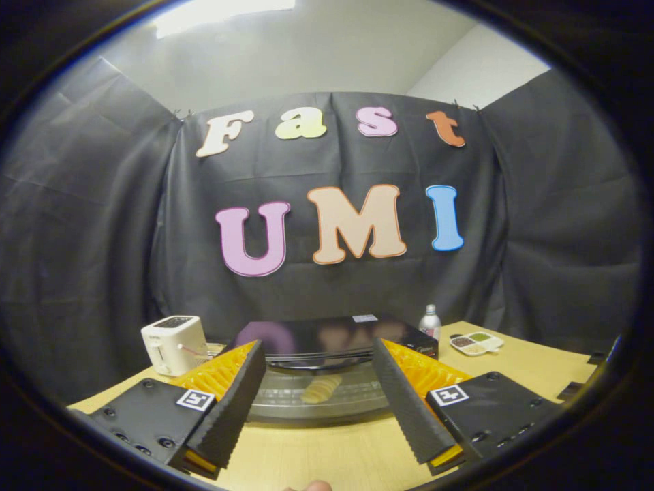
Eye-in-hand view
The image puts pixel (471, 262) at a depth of eighty-one centimetres.
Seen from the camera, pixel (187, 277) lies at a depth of seventy-six centimetres.
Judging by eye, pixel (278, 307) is seventy-six centimetres from the camera.
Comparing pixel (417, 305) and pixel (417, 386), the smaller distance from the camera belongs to pixel (417, 386).
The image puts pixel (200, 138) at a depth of eighty-five centimetres.
